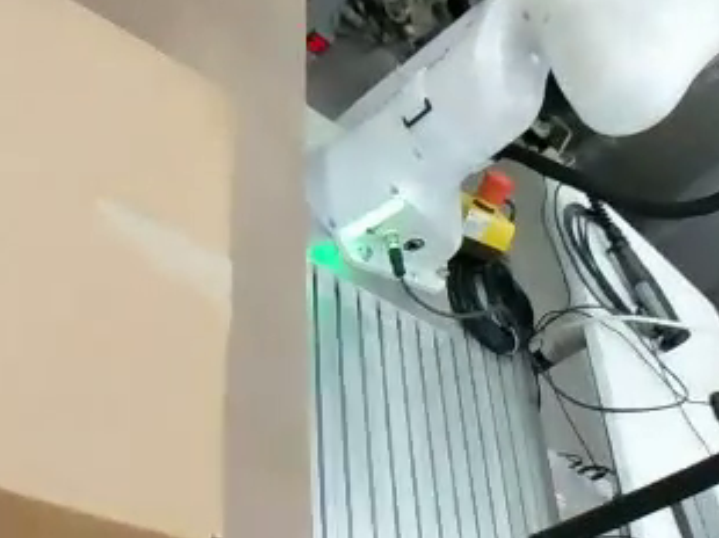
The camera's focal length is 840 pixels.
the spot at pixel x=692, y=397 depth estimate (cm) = 114.0
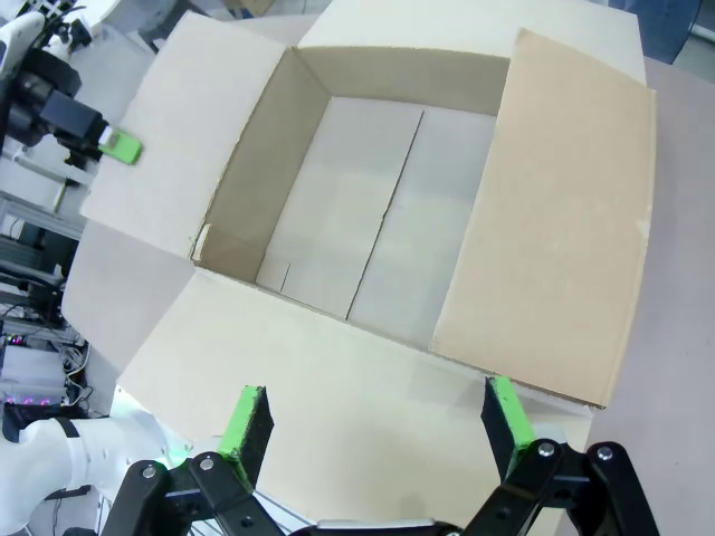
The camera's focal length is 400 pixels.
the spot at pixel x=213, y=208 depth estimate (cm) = 35.4
